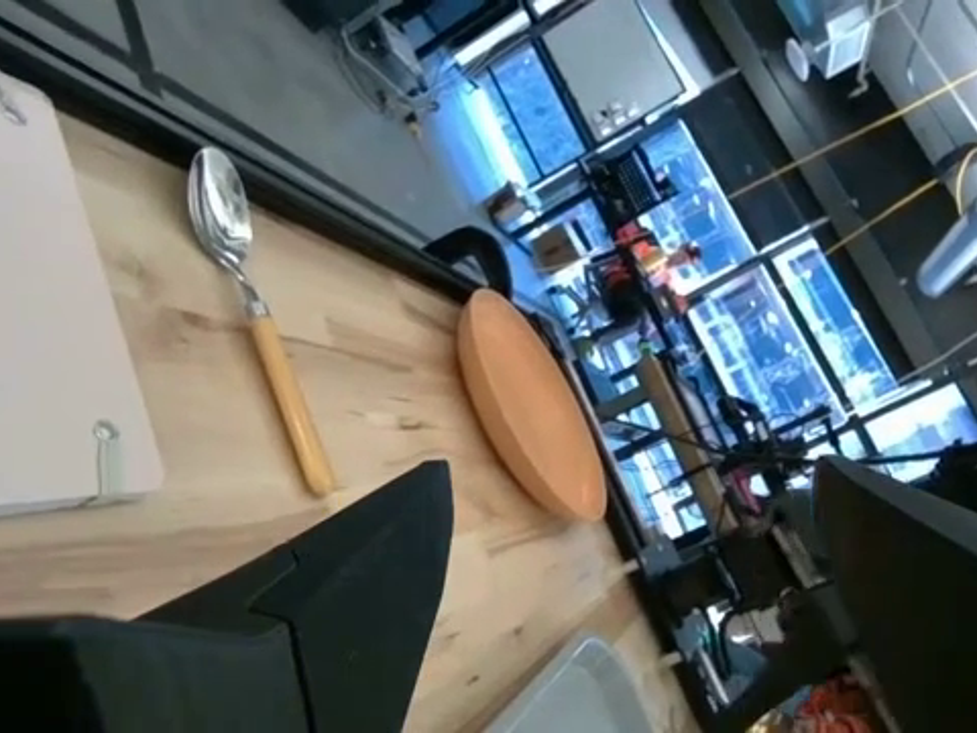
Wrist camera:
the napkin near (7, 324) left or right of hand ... left
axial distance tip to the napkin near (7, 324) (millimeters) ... 109
